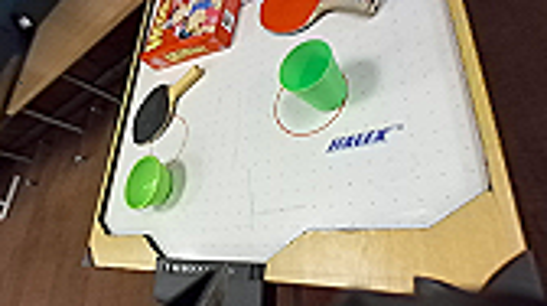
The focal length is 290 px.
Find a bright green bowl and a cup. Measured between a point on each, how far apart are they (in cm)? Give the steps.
Bright green bowl: at (138, 187), depth ≈ 60.9 cm
Cup: at (310, 53), depth ≈ 40.5 cm
Gap across the image ≈ 39.1 cm
Depth gap = 60.9 − 40.5 = 20.4 cm
Distance = √(gap across the image² + depth gap²) = √(39.1² + 20.4²) = 44.1 cm
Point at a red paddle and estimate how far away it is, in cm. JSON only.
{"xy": [288, 14], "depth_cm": 53.9}
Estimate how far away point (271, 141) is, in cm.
47.7
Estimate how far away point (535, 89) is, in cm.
89.2
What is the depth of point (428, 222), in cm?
30.9
